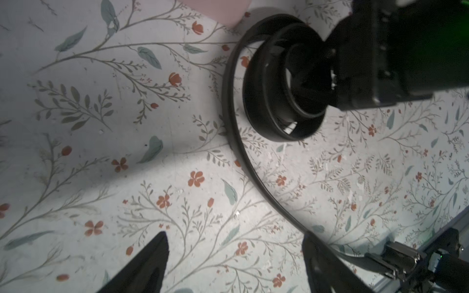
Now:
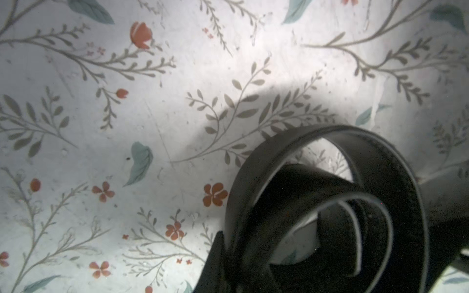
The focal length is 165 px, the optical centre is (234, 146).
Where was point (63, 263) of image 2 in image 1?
[62, 219]
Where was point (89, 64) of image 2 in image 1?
[139, 84]
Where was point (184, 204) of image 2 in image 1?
[175, 182]
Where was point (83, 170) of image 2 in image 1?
[110, 146]
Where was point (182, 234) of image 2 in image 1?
[168, 204]
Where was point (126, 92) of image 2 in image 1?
[157, 105]
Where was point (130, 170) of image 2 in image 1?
[145, 153]
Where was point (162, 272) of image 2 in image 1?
[145, 234]
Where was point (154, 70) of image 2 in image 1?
[177, 98]
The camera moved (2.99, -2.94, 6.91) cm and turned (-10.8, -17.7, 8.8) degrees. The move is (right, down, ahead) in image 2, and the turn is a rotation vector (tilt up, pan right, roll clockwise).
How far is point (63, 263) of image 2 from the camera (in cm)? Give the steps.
In image 1: (62, 219)
Lens distortion: small, but non-square pixels can throw off triangulation
Depth by eye ≈ 11.0 cm
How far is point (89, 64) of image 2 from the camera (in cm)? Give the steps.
In image 1: (139, 84)
Lens distortion: small
Without the rotation = (139, 84) rotated by (10.8, 17.7, -8.8) degrees = (184, 68)
Disparity in x = 184 - 89 = 95 px
Pixels from centre = 184 - 234 = -50 px
Depth = (focal length * move right - pixels from centre * move ahead) / disparity = (165 * 2.99 - (-50) * 6.91) / 95 = (493.35 - (-345.5)) / 95 = 838.85 / 95 = 8.8 cm
